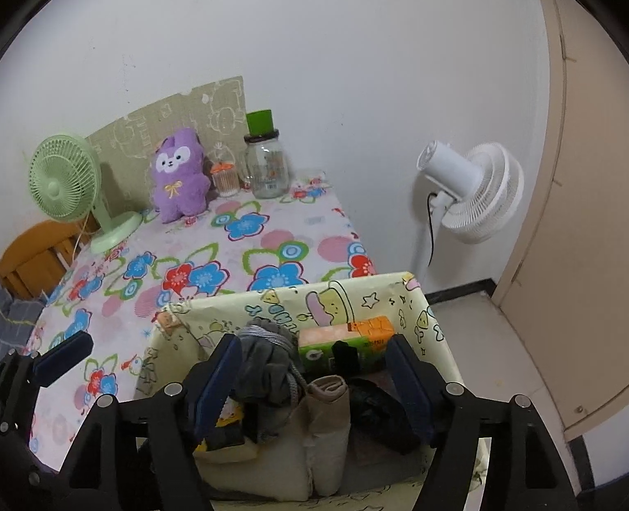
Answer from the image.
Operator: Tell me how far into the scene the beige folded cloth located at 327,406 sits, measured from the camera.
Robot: 4.8 inches
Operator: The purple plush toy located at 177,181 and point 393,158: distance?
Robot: 21.9 inches
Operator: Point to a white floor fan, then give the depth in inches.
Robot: 471,193, 20.5 inches
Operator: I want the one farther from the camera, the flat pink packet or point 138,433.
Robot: I don't see a flat pink packet.
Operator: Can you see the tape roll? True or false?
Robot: false
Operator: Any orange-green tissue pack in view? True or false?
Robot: true
